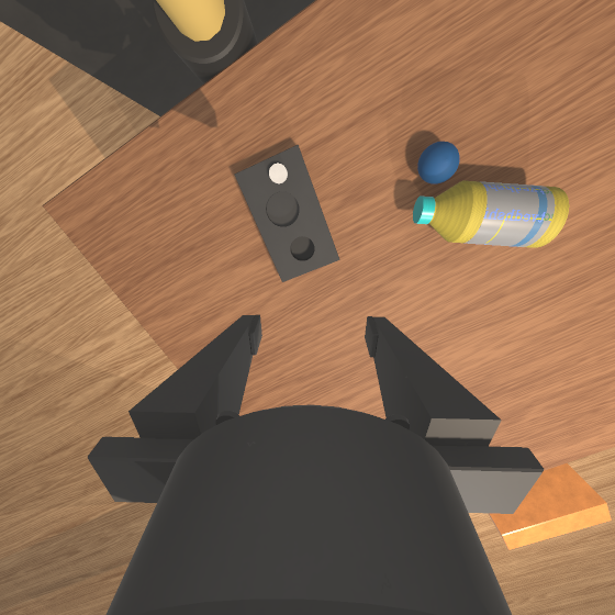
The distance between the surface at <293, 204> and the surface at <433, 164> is 16.0 cm.
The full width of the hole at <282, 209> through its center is 4.0 cm.
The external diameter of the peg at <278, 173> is 2.1 cm.
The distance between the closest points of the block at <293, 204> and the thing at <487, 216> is 9.6 cm.
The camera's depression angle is 70°.
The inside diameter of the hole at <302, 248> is 3.1 cm.
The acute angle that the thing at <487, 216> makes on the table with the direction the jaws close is 3°.
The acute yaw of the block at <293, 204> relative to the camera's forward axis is 25°.
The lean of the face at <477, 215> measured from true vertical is 86°.
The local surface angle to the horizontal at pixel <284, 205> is 0°.
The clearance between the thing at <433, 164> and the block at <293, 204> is 11.8 cm.
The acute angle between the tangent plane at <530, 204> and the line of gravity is 69°.
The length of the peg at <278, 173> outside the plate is 0.6 cm.
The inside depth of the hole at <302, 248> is 1.4 cm.
